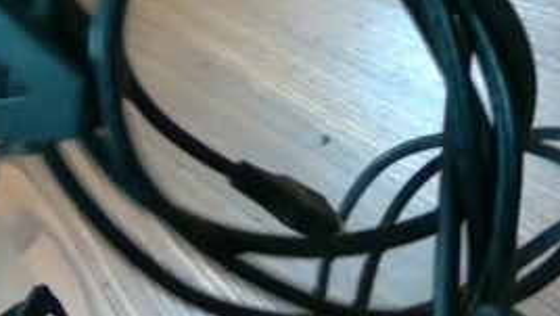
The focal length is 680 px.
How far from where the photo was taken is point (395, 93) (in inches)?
18.11

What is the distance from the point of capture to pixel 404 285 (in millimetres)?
421

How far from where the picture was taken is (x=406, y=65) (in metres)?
0.46

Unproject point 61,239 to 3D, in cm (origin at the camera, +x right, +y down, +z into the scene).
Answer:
(-20.6, 7.6, 64.9)

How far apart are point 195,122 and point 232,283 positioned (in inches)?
5.80

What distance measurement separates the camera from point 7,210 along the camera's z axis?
72.5cm

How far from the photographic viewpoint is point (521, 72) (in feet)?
0.41

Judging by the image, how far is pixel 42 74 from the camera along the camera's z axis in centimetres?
13.2

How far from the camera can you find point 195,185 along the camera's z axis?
55.7cm

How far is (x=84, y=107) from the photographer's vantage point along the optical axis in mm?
133

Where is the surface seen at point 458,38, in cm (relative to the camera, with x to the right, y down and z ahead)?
(3.3, -2.2, 12.2)

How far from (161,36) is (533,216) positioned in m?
0.39

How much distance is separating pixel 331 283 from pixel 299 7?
0.22 m

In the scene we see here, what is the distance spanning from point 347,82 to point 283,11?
0.333ft

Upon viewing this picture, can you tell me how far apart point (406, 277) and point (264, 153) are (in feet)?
0.50

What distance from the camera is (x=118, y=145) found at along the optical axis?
13.6 cm

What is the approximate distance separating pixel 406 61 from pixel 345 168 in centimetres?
8.4

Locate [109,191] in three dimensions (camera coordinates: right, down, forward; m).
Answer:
(-0.155, 0.029, 0.624)
